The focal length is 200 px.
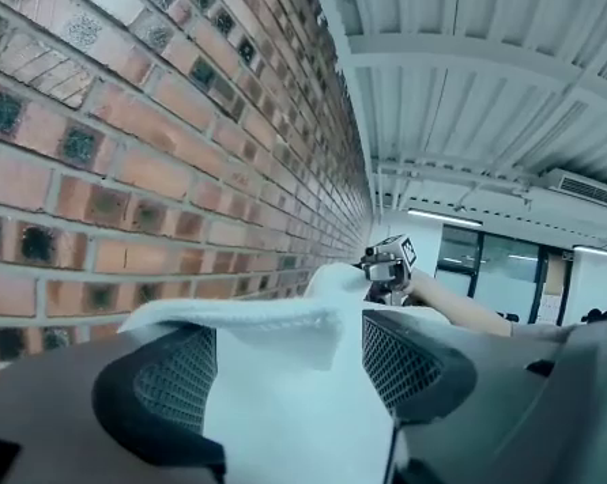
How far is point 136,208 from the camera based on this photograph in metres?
0.224

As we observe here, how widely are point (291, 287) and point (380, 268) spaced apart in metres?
0.497

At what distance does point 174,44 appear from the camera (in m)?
0.178

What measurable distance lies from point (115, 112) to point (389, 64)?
1.352 metres

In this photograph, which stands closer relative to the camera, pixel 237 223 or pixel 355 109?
pixel 237 223

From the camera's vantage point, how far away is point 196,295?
14.27 inches

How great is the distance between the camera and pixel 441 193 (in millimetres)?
2910

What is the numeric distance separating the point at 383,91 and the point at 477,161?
1402 millimetres

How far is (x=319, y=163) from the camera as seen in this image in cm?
75.7

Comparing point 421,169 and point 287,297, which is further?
point 421,169

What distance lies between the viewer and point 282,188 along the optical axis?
0.554 m

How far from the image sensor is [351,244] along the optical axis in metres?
1.975

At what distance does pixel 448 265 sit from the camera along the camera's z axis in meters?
3.524

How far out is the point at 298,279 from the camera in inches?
33.20

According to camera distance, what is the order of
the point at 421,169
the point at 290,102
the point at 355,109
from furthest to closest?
the point at 421,169, the point at 355,109, the point at 290,102

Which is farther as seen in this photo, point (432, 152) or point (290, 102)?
point (432, 152)

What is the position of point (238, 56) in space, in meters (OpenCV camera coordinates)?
(-0.118, -0.346, 0.281)

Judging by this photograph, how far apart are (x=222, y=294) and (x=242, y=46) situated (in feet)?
1.698

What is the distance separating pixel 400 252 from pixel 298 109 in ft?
1.560

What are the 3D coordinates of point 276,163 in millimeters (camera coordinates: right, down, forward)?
(-68, -202, 500)

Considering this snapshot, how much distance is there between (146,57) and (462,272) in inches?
184.46

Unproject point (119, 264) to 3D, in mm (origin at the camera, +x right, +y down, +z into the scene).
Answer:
(-246, 37, 218)

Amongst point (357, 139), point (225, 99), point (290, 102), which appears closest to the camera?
point (225, 99)
